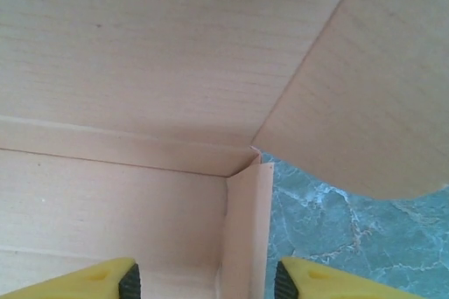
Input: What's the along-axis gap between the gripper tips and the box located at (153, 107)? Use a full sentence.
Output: The gripper's remaining advance to be level with the box located at (153, 107) is 2.0 centimetres.
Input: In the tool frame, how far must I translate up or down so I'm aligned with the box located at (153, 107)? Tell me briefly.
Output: Go 4.0 centimetres up.
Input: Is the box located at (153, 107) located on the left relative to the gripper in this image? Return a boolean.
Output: true
